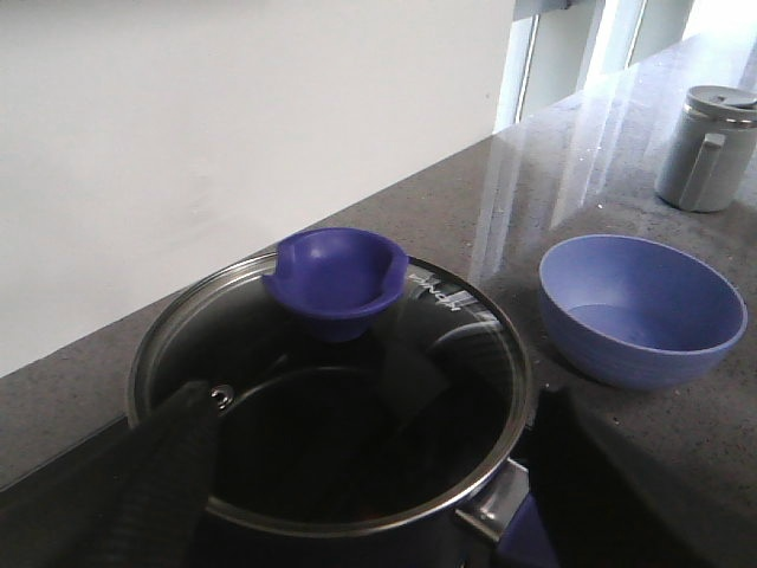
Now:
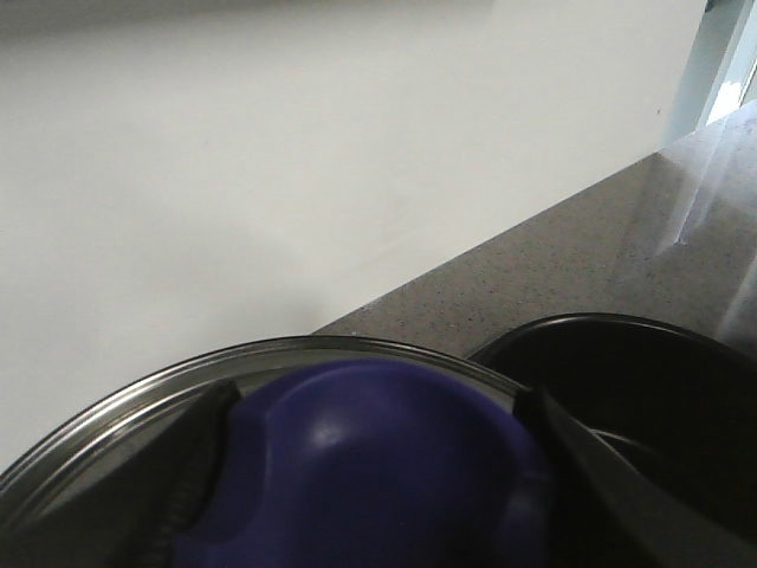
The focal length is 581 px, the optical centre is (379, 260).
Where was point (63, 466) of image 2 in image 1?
on the gripper
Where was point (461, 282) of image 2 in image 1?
hidden
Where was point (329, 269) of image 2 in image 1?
[126, 252]
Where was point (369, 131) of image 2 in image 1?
[144, 110]
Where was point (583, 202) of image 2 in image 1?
[417, 182]
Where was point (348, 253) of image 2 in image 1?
[147, 236]
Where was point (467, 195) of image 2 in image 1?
[283, 176]
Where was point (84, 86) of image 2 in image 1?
out of view
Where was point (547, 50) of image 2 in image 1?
[342, 32]
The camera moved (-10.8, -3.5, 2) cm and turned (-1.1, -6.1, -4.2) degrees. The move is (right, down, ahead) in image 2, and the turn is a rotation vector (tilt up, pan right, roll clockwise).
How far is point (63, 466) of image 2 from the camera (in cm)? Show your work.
Same point in image 1: it moves with the camera, so can't triangulate
Depth ≈ 14.1 cm
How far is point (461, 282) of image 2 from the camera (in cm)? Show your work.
Same point in image 1: hidden, so can't triangulate
Depth ≈ 54.9 cm
